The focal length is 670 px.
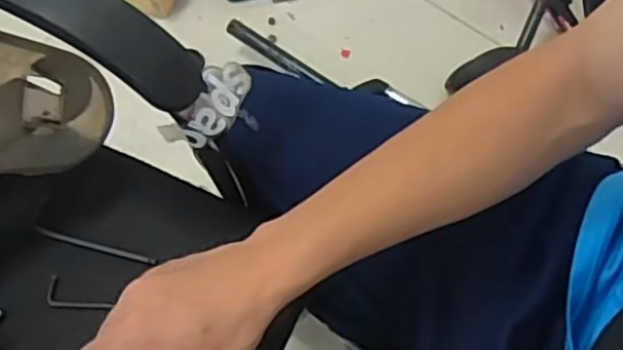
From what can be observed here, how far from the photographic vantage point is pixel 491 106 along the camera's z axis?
39.3cm

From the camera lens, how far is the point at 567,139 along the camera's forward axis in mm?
406

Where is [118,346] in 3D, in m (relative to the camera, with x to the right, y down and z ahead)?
(-0.112, 0.098, 0.397)

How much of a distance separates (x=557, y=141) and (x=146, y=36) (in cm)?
26.8

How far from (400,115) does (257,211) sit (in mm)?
148

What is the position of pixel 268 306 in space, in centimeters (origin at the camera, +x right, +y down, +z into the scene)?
(-2.6, 7.7, 40.9)

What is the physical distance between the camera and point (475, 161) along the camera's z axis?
406mm

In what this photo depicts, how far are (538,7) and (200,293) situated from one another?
893 millimetres

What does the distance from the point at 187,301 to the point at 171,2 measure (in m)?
0.889

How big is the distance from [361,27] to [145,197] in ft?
2.418

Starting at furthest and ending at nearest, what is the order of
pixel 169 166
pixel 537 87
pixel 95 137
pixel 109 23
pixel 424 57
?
pixel 424 57
pixel 169 166
pixel 95 137
pixel 109 23
pixel 537 87

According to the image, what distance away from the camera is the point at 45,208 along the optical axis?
0.573 m

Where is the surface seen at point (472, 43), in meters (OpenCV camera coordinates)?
(0.289, -0.238, 1.193)

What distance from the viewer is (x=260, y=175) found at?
0.570 metres

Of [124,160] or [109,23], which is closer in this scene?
[109,23]

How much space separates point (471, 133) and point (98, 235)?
0.327 m

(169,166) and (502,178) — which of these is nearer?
(502,178)

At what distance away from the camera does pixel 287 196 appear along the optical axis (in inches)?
22.70

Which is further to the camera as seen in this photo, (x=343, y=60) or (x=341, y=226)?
(x=343, y=60)

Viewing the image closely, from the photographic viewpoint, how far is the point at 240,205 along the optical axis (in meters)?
0.573

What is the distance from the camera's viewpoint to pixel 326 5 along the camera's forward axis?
1.251 metres

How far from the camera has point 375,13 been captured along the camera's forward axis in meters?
1.246

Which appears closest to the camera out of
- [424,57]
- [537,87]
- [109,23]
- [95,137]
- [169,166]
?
[537,87]
